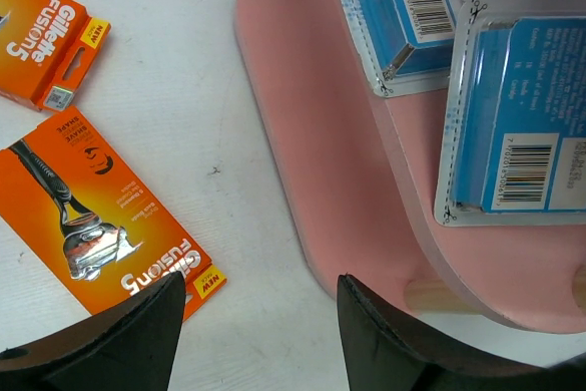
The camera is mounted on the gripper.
Input: Would it be accurate to say the Gillette pack at [519, 157] is farther from the camera than the orange pack at [60, 185]?
Output: No.
Input: If the image were rotated 180 degrees, which side would the Gillette pack at [519, 157] be on, left or right?
Output: Left.
Input: Which side of the orange pack at [60, 185] is the midpoint between the Gillette pack at [519, 157] and the orange pack at [60, 185], left or right?
Output: Right.
Input: Consider two claims. First: the orange pack at [60, 185] is farther from the lens than the Gillette pack at [519, 157]. Second: the Gillette pack at [519, 157] is farther from the lens than the orange pack at [60, 185]. Which one is wrong, the first claim or the second claim?
Output: The second claim.
